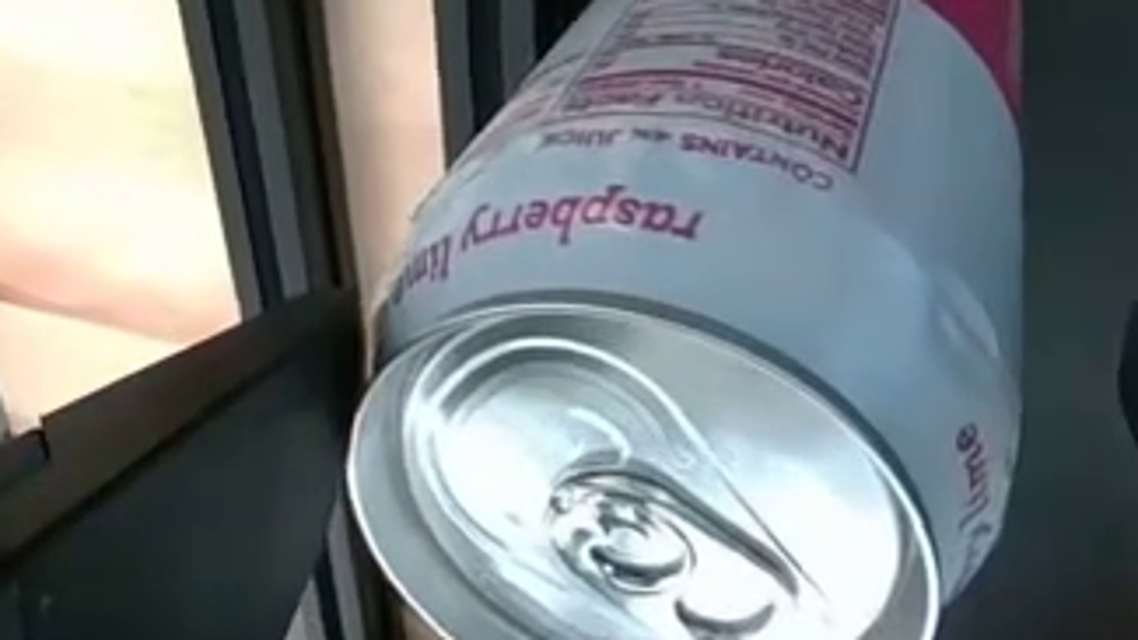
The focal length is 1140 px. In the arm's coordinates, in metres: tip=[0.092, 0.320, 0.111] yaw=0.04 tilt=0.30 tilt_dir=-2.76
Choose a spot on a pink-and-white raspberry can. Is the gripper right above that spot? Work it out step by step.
Pink-and-white raspberry can: at (719, 306)
Going straight down, the gripper lands at: (750, 354)
Offset right in the picture ≈ 0.001 m
Offset up in the picture ≈ 0.017 m
Picture right, in the arm's axes = (cos(yaw), sin(yaw)) = (cos(0.04), sin(0.04)) = (0.999, 0.040)
Picture up, in the arm's axes = (-sin(yaw), cos(yaw)) = (-0.040, 0.999)
Move = offset right × picture right + offset up × picture up = 0.001 × (0.999, 0.040) + 0.017 × (-0.040, 0.999) = (0.000, 0.017) m
Goal = tip + move = (0.092, 0.320) + (0.000, 0.017) = (0.092, 0.337) m
Distance to move = √(0.000² + 0.017²) = 0.017 m
Lined up (within 0.02 m)? 0.017 < 0.02, so yes
